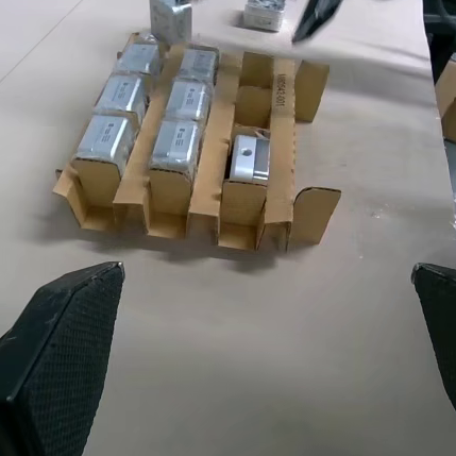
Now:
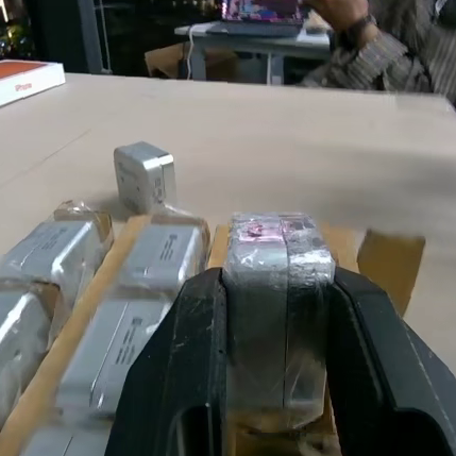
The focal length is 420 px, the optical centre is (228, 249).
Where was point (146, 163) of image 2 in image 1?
[174, 8]
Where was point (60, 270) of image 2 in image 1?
[146, 70]
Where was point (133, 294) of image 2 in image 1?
[186, 82]
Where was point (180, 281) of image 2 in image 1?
[207, 77]
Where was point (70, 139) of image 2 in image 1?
out of view
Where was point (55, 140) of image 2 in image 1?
out of view
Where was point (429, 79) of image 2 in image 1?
out of view
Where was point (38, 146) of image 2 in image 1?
out of view
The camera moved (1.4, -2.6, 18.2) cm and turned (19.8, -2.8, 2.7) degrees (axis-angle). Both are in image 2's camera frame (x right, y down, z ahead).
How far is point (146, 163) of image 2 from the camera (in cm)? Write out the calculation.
In image 1: (174, 8)
Lens distortion: too large to triangulate
Depth by eye ~ 25.4 cm
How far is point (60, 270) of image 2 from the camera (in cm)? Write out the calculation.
In image 1: (146, 70)
Lens distortion: small
With the camera's turn undone = (146, 70) rotated by (-19.8, 2.8, -2.7) degrees = (168, 229)
Shift in x = 168 - 60 = 108 px
Pixels from centre = 168 - 228 = -60 px
Depth = (focal length * move right - pixels from centre * move ahead) / shift = (420 * 1.4 - (-60) * 18.2) / 108 = (588 - (-1092)) / 108 = 1680 / 108 = 15.6 cm
